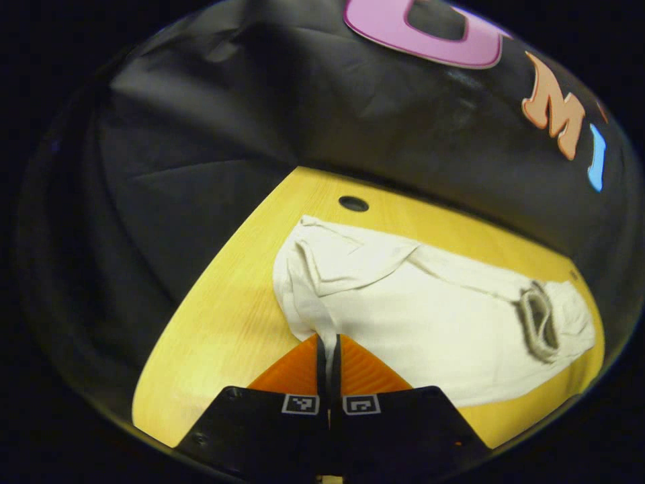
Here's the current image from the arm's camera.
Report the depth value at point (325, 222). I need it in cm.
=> ~29.8 centimetres
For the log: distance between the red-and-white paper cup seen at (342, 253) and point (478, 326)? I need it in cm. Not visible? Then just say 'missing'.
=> missing
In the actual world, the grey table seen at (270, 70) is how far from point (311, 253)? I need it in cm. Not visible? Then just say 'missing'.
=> missing
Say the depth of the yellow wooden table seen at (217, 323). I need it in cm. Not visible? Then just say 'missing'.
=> ~16.9 centimetres
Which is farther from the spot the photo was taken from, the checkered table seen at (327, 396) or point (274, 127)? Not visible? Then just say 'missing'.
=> missing
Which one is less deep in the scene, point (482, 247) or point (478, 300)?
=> Point (478, 300)
